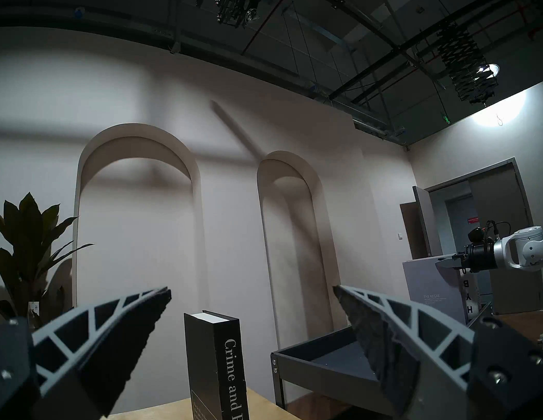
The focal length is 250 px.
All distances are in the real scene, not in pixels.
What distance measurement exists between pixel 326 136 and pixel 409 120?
13.678ft

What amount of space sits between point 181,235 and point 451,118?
593.9cm

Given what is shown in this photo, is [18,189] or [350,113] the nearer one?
[18,189]

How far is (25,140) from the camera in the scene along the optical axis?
120.1cm

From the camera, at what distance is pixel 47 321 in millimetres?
991

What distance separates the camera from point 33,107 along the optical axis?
49.75 inches

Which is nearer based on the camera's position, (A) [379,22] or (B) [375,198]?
(B) [375,198]

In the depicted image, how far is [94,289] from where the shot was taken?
138.6 cm

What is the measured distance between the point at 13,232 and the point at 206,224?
43.09 inches

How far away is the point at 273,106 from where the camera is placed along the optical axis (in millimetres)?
2496

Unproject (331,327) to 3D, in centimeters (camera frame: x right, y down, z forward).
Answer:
(58.3, 112.2, 233.6)

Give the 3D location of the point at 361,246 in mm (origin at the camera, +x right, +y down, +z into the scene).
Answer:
(958, 381, 2641)

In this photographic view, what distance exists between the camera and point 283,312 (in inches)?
82.79

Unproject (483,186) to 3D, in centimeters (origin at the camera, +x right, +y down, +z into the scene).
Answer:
(325.7, -37.9, 353.8)

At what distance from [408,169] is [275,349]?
3.93 m

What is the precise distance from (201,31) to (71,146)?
3.28m

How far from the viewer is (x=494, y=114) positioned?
129.50 inches

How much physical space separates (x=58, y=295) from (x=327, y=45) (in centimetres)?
517.5

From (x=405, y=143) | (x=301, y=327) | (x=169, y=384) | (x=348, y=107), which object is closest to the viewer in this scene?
(x=169, y=384)

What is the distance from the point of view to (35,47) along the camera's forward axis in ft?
4.35

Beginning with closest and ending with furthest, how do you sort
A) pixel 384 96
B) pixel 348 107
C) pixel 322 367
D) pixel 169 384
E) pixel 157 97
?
1. pixel 322 367
2. pixel 169 384
3. pixel 157 97
4. pixel 348 107
5. pixel 384 96

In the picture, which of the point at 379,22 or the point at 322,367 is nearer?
the point at 322,367

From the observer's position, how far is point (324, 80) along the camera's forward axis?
4754mm
